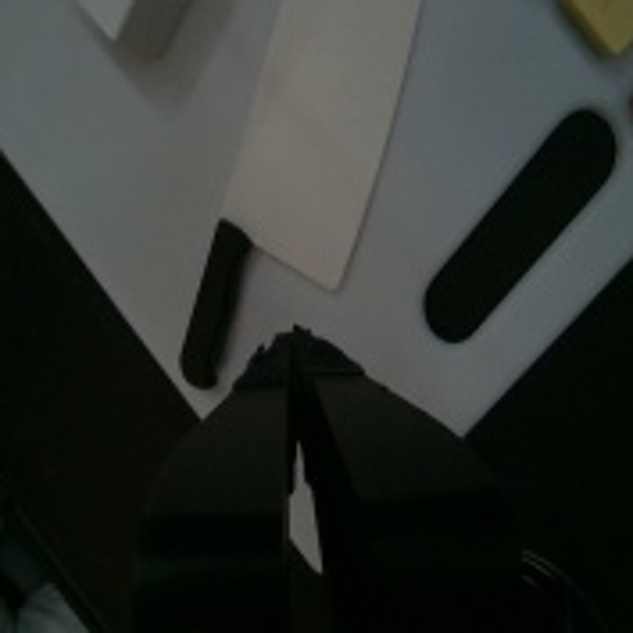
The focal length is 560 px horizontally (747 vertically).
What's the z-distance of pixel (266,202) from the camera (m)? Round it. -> 0.23 m from the camera.
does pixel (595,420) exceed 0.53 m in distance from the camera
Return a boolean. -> false
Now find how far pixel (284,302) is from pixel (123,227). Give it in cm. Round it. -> That's roughly 8 cm.
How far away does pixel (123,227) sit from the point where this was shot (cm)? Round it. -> Roughly 25 cm from the viewpoint.
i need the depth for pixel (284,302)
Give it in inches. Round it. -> Estimated at 9 in.
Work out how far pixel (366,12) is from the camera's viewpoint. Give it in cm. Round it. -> 21 cm or so.
